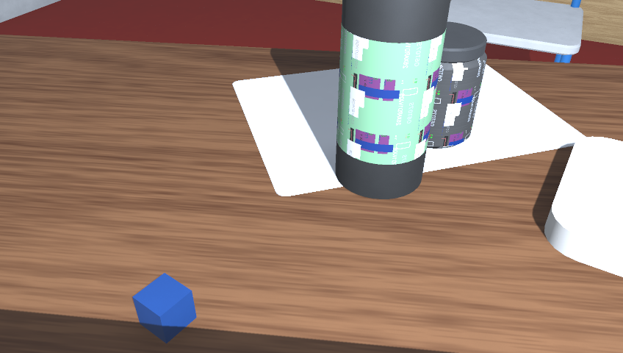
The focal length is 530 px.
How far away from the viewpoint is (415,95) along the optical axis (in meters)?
0.443

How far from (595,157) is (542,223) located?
0.456 feet

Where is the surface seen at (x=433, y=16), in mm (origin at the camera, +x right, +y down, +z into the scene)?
(94, -123, 407)

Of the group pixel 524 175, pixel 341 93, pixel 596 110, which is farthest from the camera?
pixel 596 110

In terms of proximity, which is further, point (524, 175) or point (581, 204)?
point (524, 175)

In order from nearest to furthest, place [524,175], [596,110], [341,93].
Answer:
1. [341,93]
2. [524,175]
3. [596,110]

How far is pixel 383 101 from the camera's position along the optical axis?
44.2cm

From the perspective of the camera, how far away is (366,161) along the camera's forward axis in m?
0.481

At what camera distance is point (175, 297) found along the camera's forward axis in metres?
0.366

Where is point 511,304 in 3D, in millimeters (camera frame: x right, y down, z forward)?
(152, 97, 400)

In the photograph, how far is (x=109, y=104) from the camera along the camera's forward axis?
2.146ft

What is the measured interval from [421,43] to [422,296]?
0.648ft

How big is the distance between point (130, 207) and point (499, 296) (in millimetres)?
331

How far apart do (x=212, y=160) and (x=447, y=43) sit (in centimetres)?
26.7

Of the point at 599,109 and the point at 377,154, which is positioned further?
the point at 599,109

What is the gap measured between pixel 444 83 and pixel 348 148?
0.124 m

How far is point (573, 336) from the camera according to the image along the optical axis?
0.377m

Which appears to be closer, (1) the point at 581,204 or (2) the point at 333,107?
(1) the point at 581,204

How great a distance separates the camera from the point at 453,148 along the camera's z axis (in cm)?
57.5

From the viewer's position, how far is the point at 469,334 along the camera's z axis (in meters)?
0.377

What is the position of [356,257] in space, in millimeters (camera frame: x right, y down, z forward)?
(38, 68, 439)

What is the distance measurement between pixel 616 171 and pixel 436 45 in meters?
0.259

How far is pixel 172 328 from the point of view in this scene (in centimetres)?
36.8
